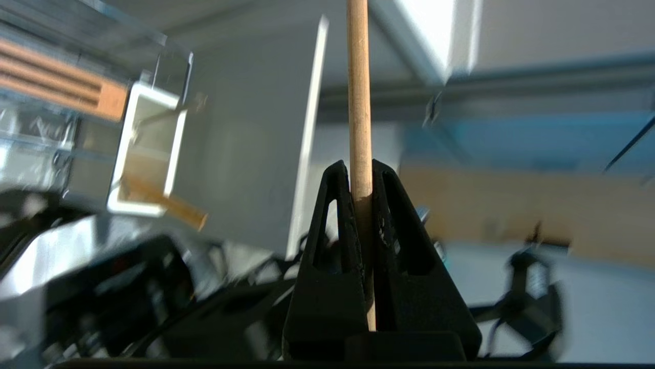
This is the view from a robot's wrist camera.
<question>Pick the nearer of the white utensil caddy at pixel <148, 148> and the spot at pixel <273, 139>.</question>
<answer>the spot at pixel <273, 139></answer>
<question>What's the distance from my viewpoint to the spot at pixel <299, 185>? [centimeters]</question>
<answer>~37.9 centimeters</answer>
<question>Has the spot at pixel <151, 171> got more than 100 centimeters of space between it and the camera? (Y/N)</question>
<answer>N</answer>
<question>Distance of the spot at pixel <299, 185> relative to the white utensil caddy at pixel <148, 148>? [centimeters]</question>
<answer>~24.1 centimeters</answer>
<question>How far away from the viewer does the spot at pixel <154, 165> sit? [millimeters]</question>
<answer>~471 millimeters</answer>
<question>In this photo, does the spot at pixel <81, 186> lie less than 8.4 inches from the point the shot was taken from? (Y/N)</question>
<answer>N</answer>
